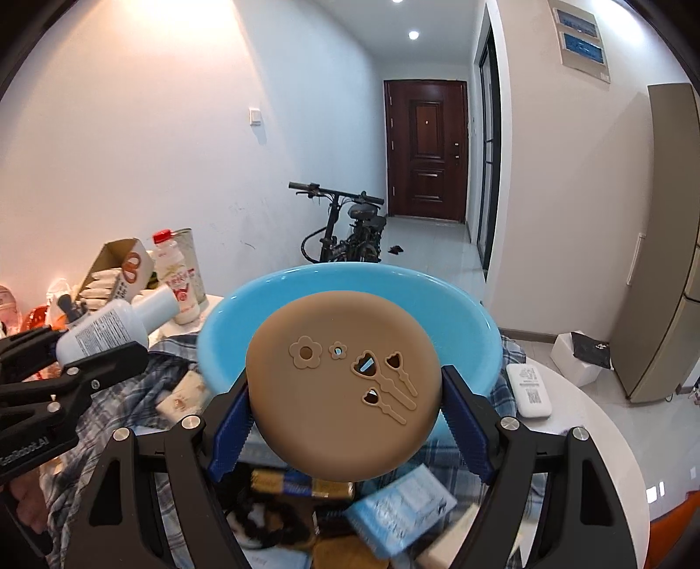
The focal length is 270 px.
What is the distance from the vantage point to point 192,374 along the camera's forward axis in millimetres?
297

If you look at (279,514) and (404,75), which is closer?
(279,514)

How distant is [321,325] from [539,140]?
55.47 inches

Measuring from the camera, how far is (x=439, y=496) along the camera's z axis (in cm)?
17.7

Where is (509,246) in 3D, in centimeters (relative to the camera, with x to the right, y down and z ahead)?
(82.5, -25.5, 120.1)

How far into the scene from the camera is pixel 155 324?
0.419 ft

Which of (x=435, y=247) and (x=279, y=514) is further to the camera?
(x=435, y=247)

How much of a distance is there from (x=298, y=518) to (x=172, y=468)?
0.18 m

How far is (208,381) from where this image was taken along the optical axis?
175 mm

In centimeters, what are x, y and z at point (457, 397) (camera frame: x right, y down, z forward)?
(3.9, 3.7, 8.7)

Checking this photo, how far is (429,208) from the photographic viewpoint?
3633 millimetres

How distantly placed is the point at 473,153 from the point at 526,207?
7.384ft

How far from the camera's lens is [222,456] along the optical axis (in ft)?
0.22

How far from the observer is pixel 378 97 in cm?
277.9

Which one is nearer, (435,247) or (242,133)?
(242,133)

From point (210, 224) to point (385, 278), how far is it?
954 mm

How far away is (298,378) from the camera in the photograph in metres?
0.09

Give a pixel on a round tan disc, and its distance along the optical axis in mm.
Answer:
[344, 385], 95 mm
